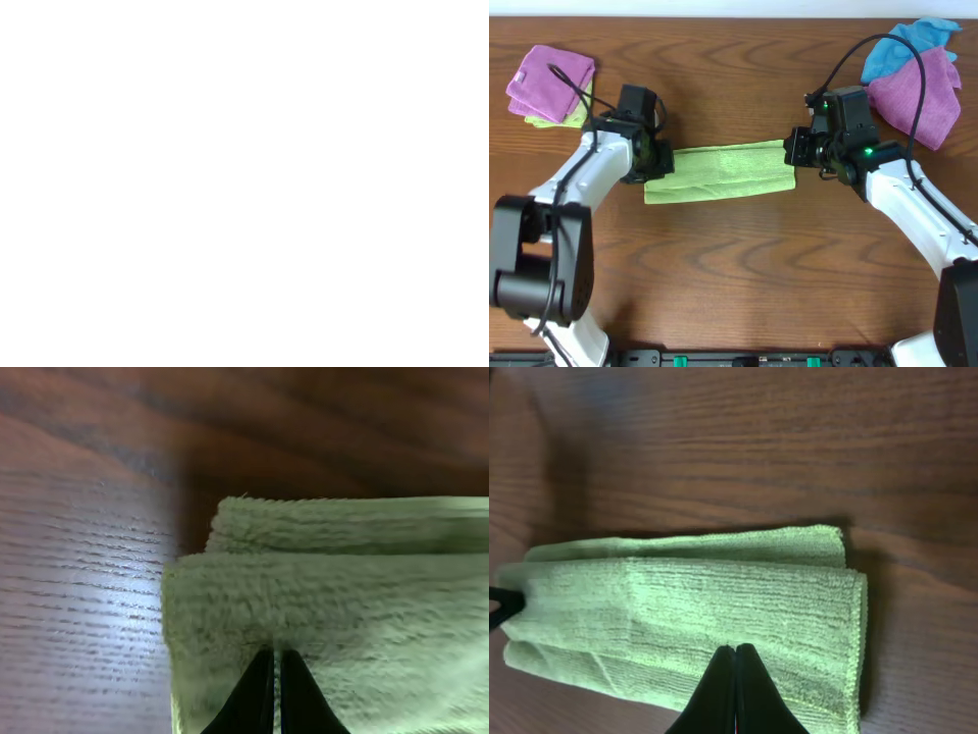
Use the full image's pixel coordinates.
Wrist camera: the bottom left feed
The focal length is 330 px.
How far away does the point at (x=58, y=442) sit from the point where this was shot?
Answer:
10.0 cm from the camera.
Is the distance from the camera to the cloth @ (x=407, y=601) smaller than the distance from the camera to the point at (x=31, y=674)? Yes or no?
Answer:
Yes
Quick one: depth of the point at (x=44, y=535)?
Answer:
That's 10.7 cm.
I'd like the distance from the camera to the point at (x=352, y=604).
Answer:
9.3 cm or so.
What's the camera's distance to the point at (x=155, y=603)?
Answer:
Depth: 11.4 cm.
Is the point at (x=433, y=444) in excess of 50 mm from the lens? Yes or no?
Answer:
Yes
